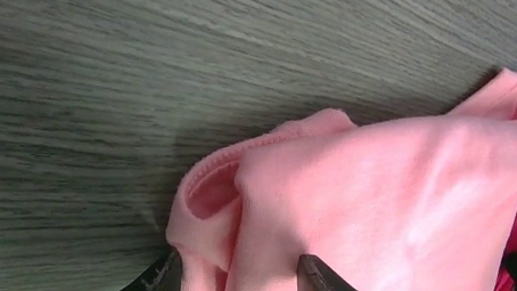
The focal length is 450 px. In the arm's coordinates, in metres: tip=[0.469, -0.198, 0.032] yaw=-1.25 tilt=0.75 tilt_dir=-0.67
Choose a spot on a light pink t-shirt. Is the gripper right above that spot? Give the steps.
Light pink t-shirt: at (387, 212)
Where the gripper would land: (241, 259)
Gap right in the image ≈ 0.057 m
Gap up in the image ≈ 0.005 m
Image right, in the arm's axes = (cos(yaw), sin(yaw)) = (cos(-1.25), sin(-1.25)) = (0.315, -0.949)
Image up, in the arm's axes = (-sin(yaw), cos(yaw)) = (0.949, 0.315)
Move = gap right × image right + gap up × image up = 0.057 × (0.315, -0.949) + 0.005 × (0.949, 0.315) = (0.023, -0.053) m
New position = tip + move = (0.469, -0.198) + (0.023, -0.053) = (0.492, -0.251) m
Distance to move = √(0.023² + (-0.053)²) = 0.058 m
Lined up (within 0.02 m)? 0.058 ≥ 0.02, so no
